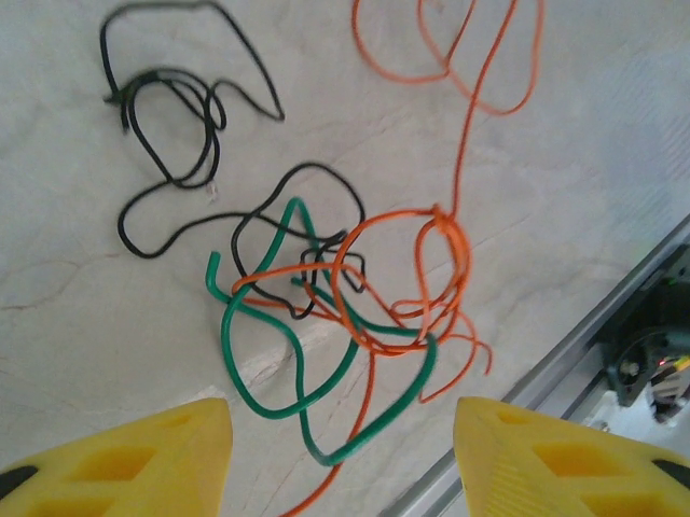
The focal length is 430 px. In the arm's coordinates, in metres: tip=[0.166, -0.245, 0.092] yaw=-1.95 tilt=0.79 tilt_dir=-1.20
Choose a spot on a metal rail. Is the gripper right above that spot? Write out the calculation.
Metal rail: at (591, 326)
Spot straight below the gripper: (219, 368)
Error right in the image ≈ 0.282 m
Error up in the image ≈ -0.006 m (measured parallel to the ground, though from here the point appears above the landing spot)
Image right, in the arm's axes = (cos(yaw), sin(yaw)) = (cos(-1.95), sin(-1.95)) = (-0.370, -0.929)
Image up, in the arm's axes = (-sin(yaw), cos(yaw)) = (0.929, -0.370)
Move = error right * image right + error up * image up = 0.282 * (-0.370, -0.929) + (-0.006) * (0.929, -0.370) = (-0.110, -0.260) m
Target = tip + move = (0.166, -0.245) + (-0.110, -0.260) = (0.056, -0.505) m
Distance to move = sqrt((-0.110)^2 + (-0.260)^2) = 0.282 m
Lined up (within 0.02 m)? 0.282 >= 0.02, so no
